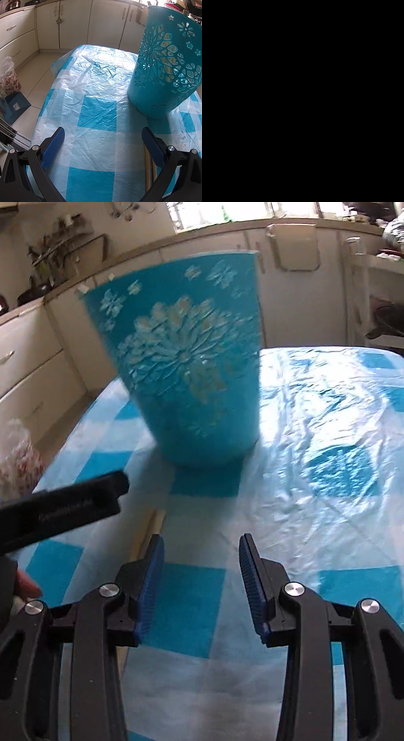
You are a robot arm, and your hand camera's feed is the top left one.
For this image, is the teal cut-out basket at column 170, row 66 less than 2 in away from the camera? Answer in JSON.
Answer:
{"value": false}
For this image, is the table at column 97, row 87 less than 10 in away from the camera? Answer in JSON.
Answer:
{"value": true}
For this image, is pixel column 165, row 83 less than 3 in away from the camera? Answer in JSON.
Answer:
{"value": false}
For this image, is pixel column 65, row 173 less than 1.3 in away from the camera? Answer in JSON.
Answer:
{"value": false}
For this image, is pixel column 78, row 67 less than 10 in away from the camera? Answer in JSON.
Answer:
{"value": true}
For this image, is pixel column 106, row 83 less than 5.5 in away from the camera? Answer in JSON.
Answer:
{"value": false}
